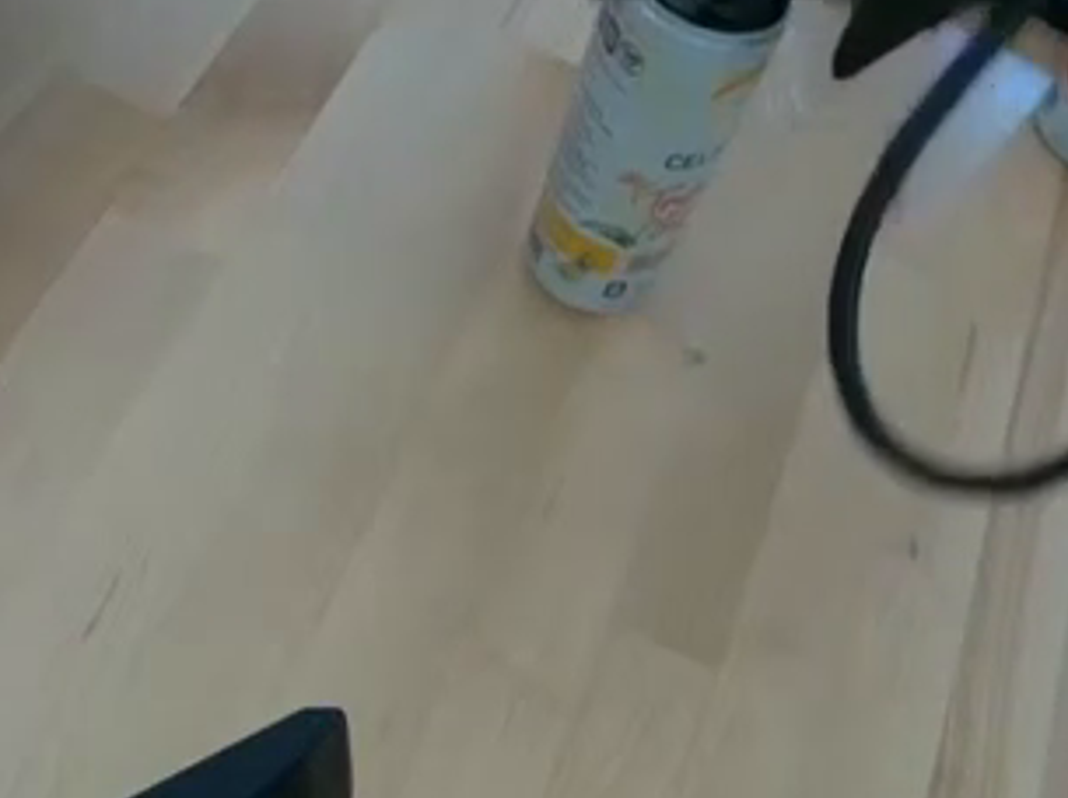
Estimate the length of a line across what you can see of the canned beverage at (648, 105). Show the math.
Real size ≈ 5.2 cm
Edges: (584, 77), (728, 141)
Size in pixels = √((728 - 584)² + (141 - 77)²) = 158 px
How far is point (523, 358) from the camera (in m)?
0.45
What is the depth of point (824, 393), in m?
0.49
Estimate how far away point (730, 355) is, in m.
0.48
